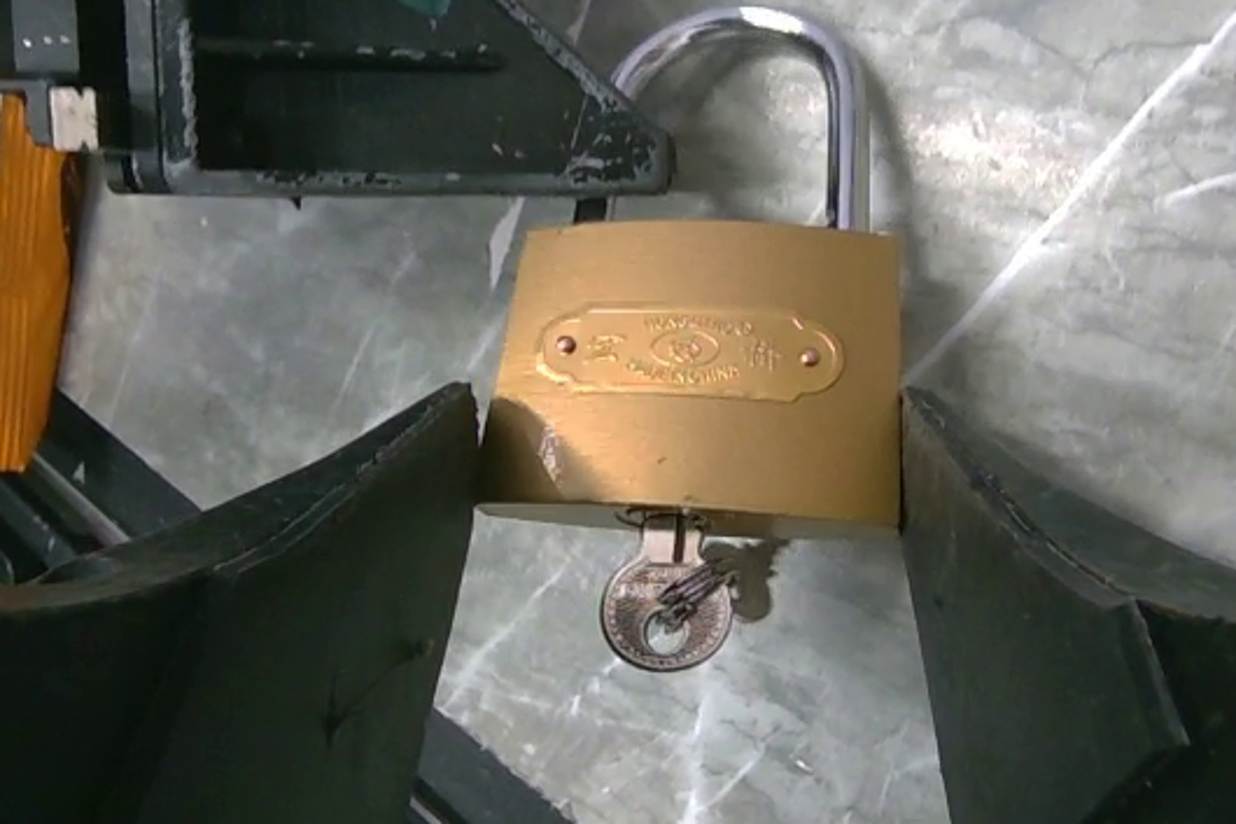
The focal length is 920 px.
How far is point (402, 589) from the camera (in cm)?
10.6
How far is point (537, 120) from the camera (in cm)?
16.5
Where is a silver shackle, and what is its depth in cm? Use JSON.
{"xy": [847, 204], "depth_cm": 17.2}
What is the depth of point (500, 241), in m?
0.230
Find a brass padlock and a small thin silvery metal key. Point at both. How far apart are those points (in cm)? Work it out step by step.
Brass padlock: pixel (700, 367), depth ≈ 14.1 cm
Small thin silvery metal key: pixel (665, 605), depth ≈ 15.9 cm
Gap in the image plane ≈ 4.3 cm
Depth gap = 15.9 - 14.1 = 1.8 cm
Straight-line distance = √(gap in the image plane² + depth gap²) = √(4.3² + 1.8²) = 4.7 cm
